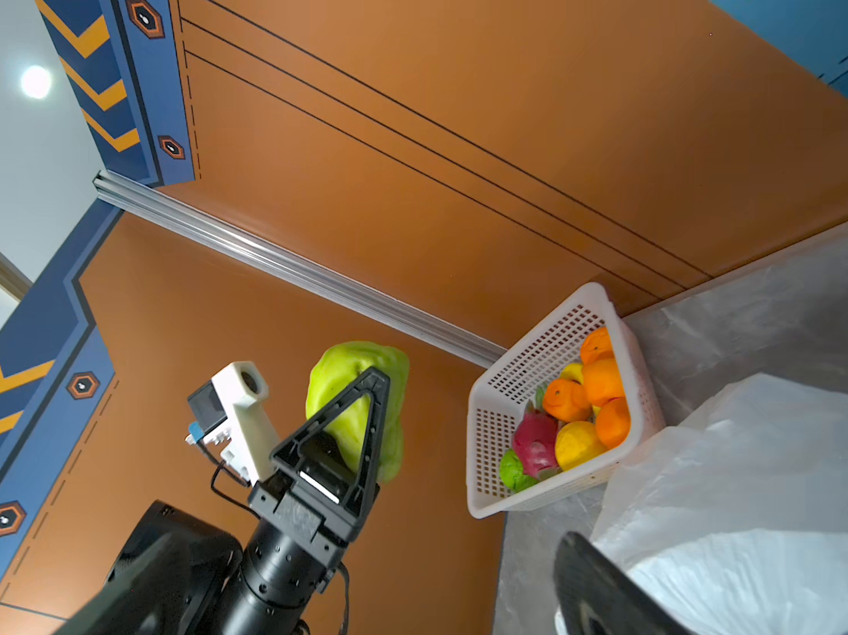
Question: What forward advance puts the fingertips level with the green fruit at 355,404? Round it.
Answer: 5 inches

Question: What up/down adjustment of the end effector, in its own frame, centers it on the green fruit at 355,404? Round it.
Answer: 2 inches down

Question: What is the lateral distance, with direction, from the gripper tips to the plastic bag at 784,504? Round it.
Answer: 8 inches right

